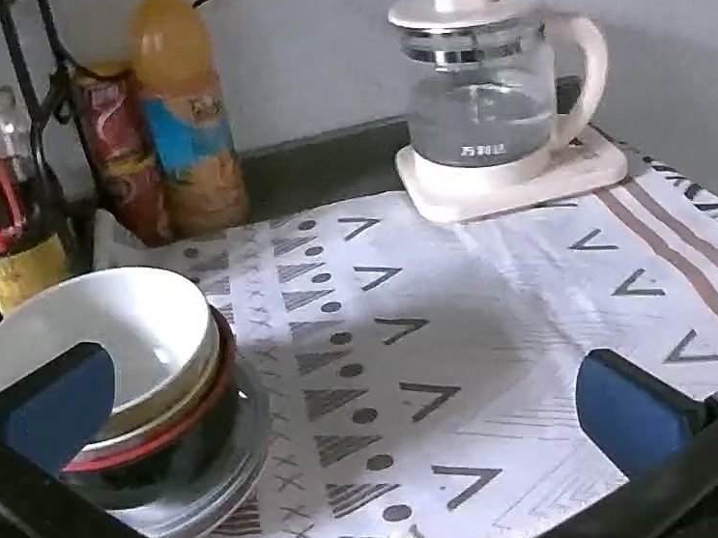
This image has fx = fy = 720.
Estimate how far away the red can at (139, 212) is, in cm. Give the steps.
True size ≈ 9.3 cm
Opposite edges: (129, 161), (146, 244)
Apparent size = √((146 − 129)² + (244 − 161)²) = 85 px
Distance from the camera = focal length × true size ÷ apparent size = 720 × 9.3 ÷ 85 = 78.8 cm
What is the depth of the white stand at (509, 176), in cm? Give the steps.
True size ≈ 23.5 cm
Opposite edges: (405, 187), (627, 164)
Apparent size = √((627 − 405)² + (187 − 164)²) = 223 px
Distance from the camera = focal length × true size ÷ apparent size = 720 × 23.5 ÷ 223 = 75.9 cm
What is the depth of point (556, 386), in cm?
48.9
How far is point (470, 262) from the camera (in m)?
0.644
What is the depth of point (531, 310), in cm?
56.9
